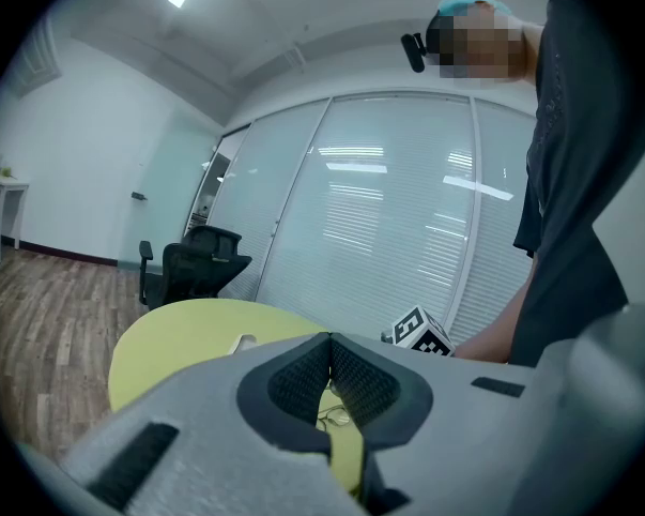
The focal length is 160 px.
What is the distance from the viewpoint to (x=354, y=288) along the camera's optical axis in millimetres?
801

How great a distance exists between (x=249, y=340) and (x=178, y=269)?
1.865 feet

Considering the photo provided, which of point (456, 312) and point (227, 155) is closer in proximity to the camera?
point (456, 312)

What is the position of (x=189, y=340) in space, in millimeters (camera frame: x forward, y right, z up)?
(365, -385, -242)

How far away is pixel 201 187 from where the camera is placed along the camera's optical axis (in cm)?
210.6

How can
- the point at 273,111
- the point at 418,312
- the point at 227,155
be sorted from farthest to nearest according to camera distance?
1. the point at 227,155
2. the point at 273,111
3. the point at 418,312

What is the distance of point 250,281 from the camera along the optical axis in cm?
114.2

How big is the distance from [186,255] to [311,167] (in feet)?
3.06

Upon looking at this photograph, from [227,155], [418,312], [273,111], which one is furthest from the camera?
[227,155]

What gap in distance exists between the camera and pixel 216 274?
871 mm

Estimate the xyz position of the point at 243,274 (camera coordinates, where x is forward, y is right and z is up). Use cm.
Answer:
(119.2, -61.8, -13.1)

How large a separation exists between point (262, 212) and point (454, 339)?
1418mm

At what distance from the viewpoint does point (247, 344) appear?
44.6cm

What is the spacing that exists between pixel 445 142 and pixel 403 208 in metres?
0.50

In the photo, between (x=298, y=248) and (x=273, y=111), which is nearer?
(x=298, y=248)

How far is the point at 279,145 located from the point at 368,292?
1.42 meters

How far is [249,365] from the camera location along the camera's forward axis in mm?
64

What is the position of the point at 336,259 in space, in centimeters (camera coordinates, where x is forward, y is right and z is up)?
(86.6, 7.5, -0.9)

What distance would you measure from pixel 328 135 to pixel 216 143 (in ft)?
7.36

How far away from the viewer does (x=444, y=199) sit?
2.143 ft

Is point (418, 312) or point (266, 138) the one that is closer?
point (418, 312)

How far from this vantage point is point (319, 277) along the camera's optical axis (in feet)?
2.94

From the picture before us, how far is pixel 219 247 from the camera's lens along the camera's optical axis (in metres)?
0.80
